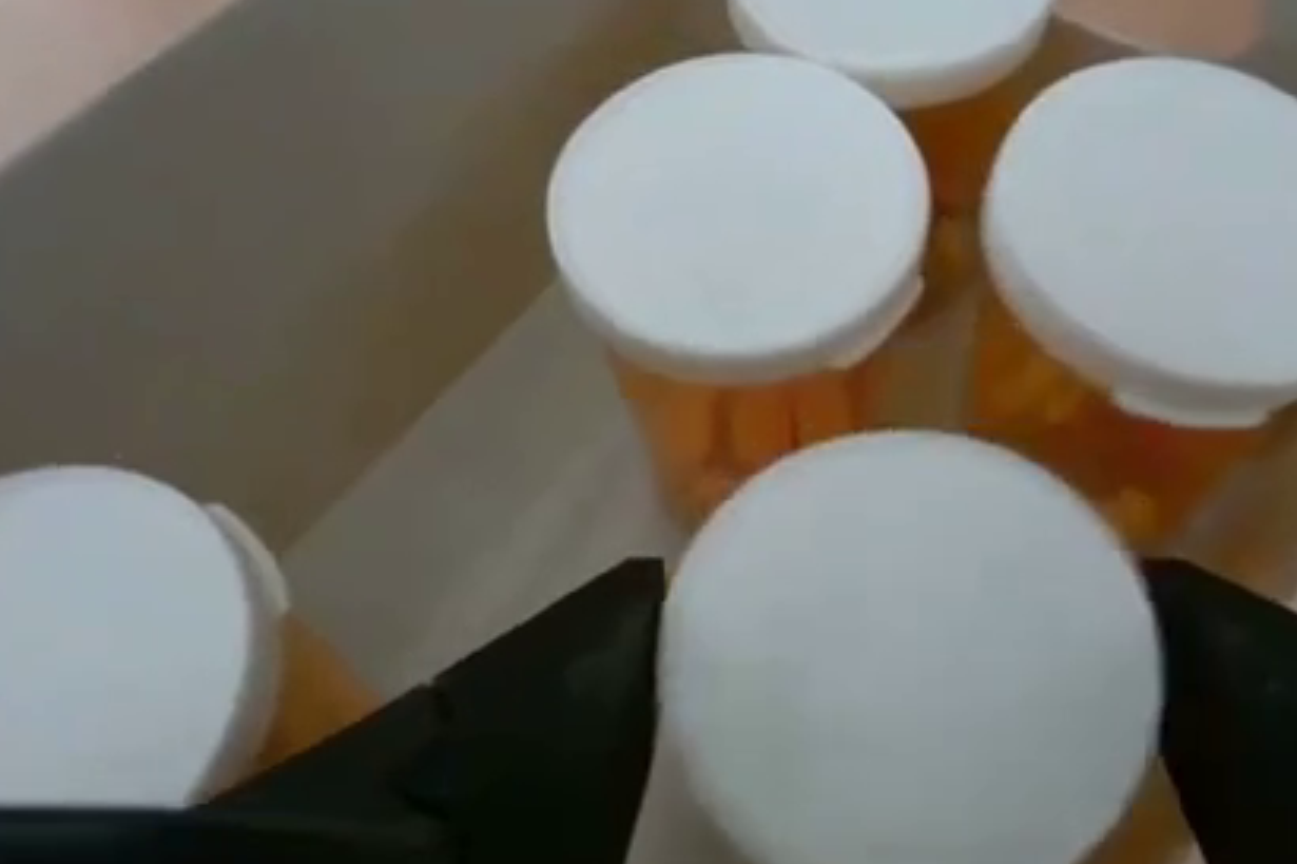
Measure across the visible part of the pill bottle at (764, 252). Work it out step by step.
Real size ≈ 4.1 cm
Opposite edges: (601, 334), (921, 174)
Size in pixels = √((921 − 601)² + (334 − 174)²) = 358 px
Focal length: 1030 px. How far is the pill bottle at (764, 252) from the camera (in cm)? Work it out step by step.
Depth = focal length × real size / size in pixels = 1030 × 4.1 / 358 = 11.8 cm
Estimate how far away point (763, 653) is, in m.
0.089
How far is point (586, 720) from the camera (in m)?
0.080
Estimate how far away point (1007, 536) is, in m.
0.092
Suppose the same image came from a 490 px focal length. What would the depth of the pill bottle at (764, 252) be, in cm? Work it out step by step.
Depth = focal length × real size / size in pixels = 490 × 4.1 / 358 = 5.6 cm
